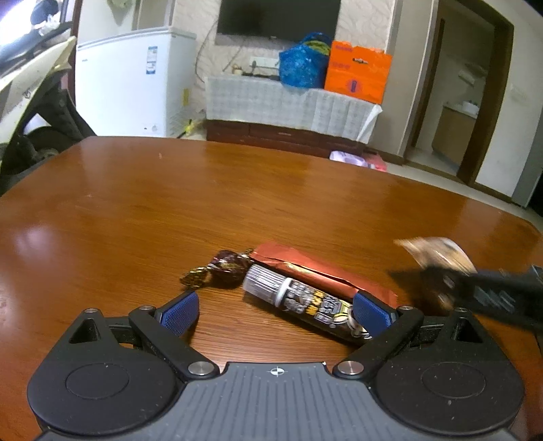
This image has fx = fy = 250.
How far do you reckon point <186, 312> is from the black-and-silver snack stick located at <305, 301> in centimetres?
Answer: My estimate is 7.5 cm.
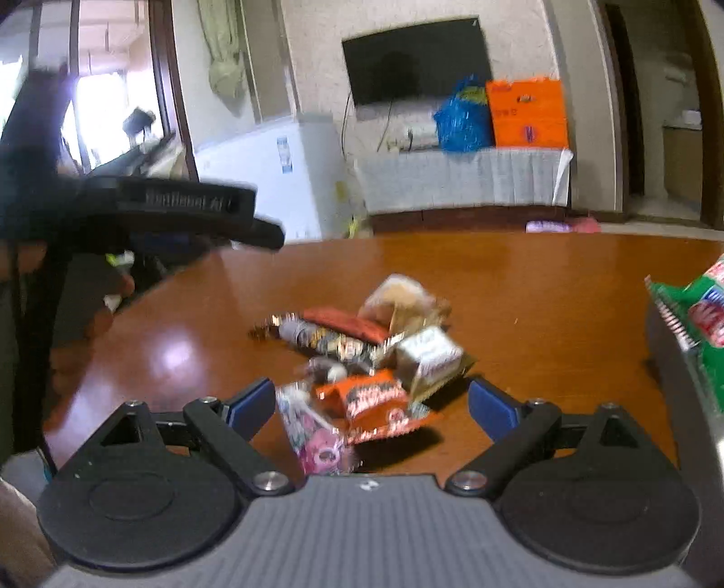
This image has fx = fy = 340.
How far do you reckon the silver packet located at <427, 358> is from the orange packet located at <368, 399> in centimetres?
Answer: My estimate is 4.8 cm.
